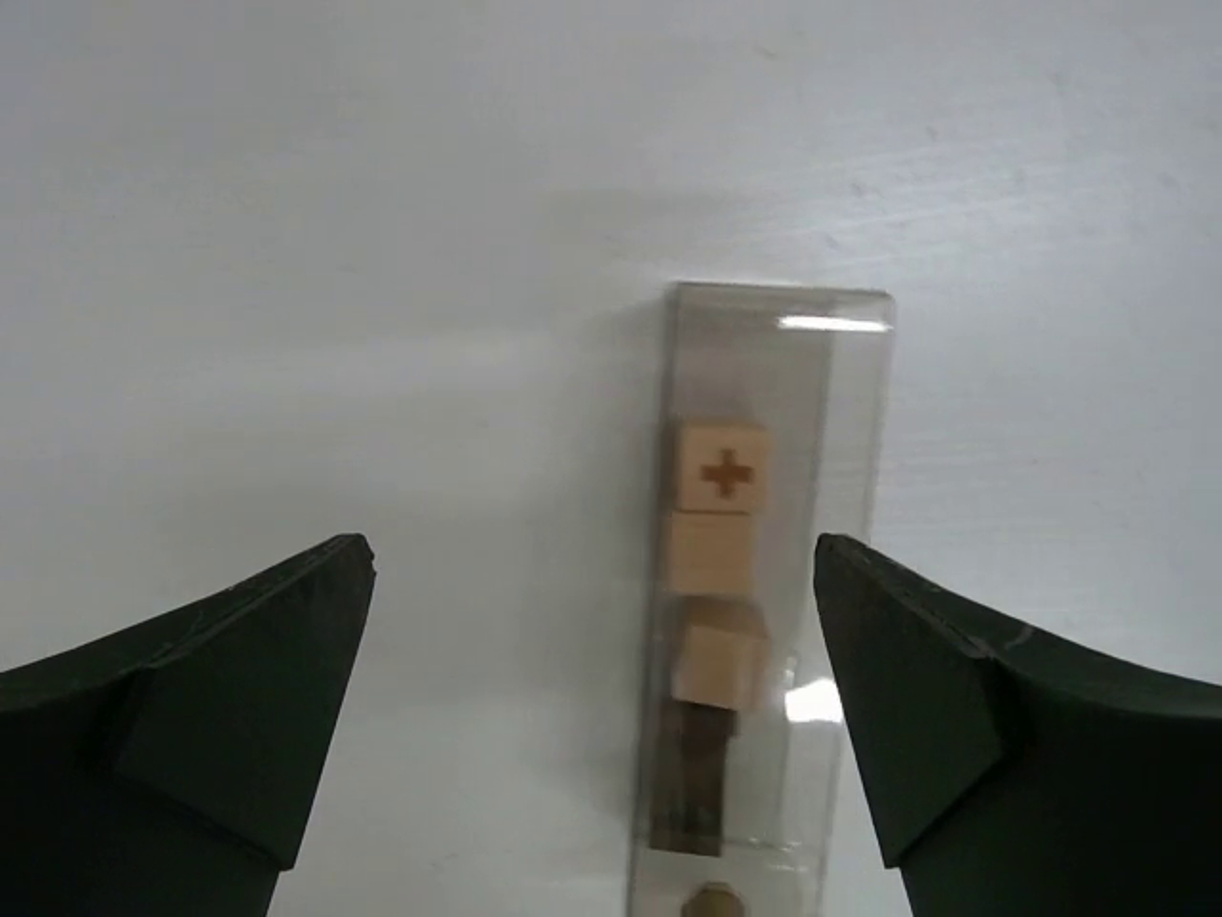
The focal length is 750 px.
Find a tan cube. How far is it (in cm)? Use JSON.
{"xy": [718, 453], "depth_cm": 25.6}
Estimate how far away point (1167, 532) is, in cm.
27.9
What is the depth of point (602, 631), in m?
0.301
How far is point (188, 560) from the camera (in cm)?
30.8
